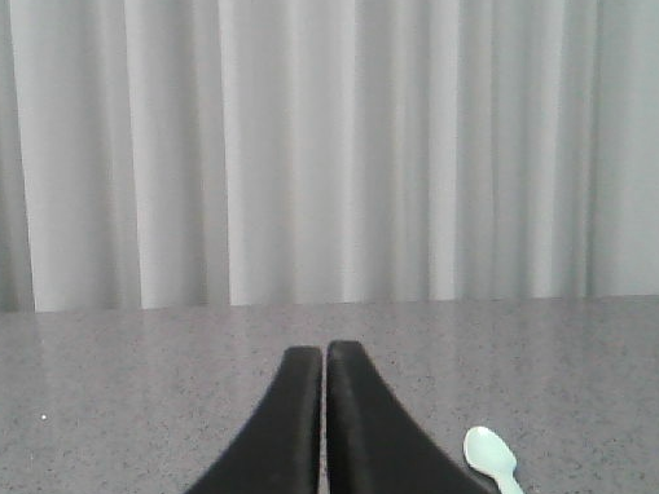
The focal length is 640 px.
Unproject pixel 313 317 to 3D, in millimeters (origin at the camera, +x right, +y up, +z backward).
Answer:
(-18, -84, -762)

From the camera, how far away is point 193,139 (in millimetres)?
821

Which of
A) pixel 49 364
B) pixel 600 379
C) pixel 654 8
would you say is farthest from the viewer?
pixel 654 8

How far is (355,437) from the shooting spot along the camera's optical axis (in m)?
0.086

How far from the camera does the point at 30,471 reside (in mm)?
457

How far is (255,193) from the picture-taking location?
80.4cm

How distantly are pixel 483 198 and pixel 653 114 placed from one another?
8.71 inches

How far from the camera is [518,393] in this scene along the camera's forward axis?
21.84 inches

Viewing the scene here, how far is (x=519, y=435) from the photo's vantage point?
487 mm

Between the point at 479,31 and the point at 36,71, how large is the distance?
0.537 metres

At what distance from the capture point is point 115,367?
63.3 cm

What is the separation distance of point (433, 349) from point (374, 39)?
1.227 feet

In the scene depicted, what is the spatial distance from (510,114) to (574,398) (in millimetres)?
395

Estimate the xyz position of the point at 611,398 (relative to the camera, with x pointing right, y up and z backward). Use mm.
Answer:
(233, -125, -542)

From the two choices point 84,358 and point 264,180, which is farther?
point 264,180

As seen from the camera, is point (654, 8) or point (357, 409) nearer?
point (357, 409)

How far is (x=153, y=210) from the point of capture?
2.632ft

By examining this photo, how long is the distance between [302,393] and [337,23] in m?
0.720

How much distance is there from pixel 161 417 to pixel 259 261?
321mm

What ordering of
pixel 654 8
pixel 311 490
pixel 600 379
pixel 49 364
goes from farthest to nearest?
pixel 654 8 → pixel 49 364 → pixel 600 379 → pixel 311 490

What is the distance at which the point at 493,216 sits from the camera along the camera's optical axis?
0.841 metres

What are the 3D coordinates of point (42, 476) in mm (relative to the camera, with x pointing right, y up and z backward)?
(-198, -158, -449)
